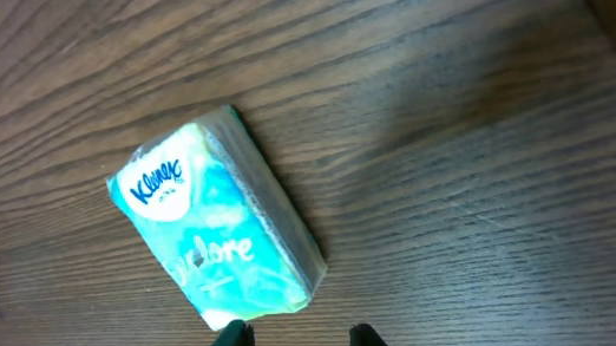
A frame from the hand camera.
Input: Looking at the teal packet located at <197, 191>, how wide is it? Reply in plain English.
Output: About 2.1 inches across.
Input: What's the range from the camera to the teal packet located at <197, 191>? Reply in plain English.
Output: Its depth is about 4.9 inches.
